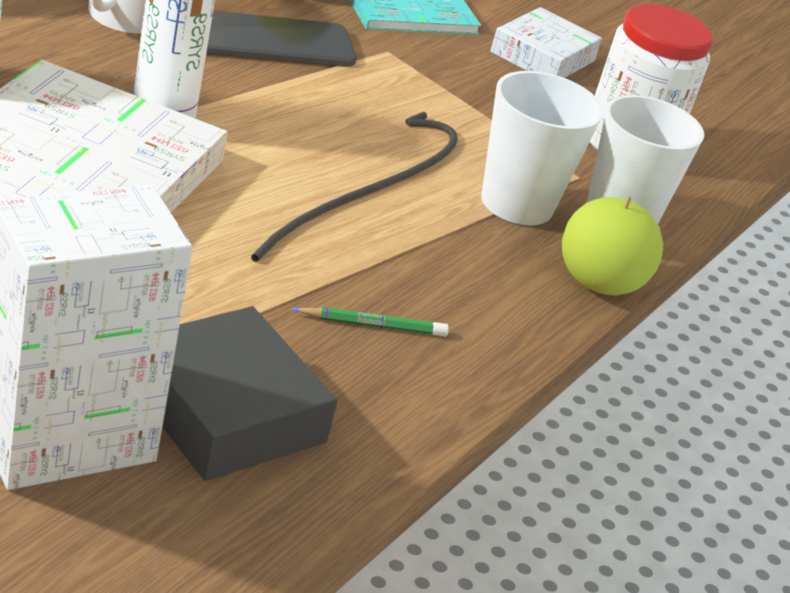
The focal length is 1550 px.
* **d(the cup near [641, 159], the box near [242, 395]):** 415 mm
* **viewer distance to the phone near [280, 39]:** 1432 mm
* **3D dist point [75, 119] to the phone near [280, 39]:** 283 mm
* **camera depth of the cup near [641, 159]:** 1221 mm
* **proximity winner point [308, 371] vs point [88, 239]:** point [88, 239]
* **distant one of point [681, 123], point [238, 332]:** point [681, 123]
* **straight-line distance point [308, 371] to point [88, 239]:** 207 mm
